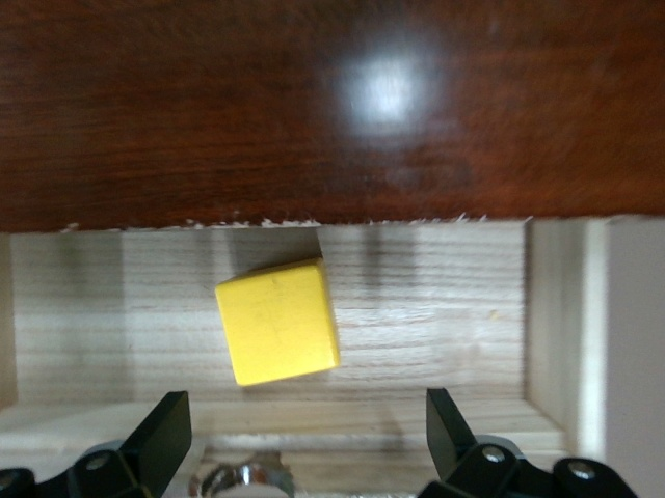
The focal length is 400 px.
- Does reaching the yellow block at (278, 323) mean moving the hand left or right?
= left
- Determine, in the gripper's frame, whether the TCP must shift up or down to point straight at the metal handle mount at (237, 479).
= down
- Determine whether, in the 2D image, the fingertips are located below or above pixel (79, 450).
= above
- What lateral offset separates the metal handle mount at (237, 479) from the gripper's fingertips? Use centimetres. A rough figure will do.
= left: 3
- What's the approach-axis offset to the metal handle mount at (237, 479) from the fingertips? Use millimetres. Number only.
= 14
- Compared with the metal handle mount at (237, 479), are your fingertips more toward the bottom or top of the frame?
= top
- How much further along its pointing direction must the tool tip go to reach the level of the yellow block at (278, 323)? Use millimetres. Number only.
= 20
